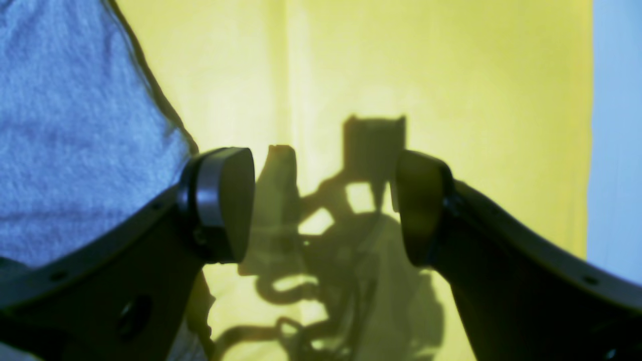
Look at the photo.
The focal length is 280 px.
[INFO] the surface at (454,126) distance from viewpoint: 0.183m
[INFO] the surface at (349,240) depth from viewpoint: 0.184m
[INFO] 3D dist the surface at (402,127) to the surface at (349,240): 0.082m
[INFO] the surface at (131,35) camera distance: 0.155m
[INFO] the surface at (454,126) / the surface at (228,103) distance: 0.146m
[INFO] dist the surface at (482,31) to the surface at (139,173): 0.233m
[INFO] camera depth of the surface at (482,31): 0.179m
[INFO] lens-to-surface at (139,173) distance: 0.161m
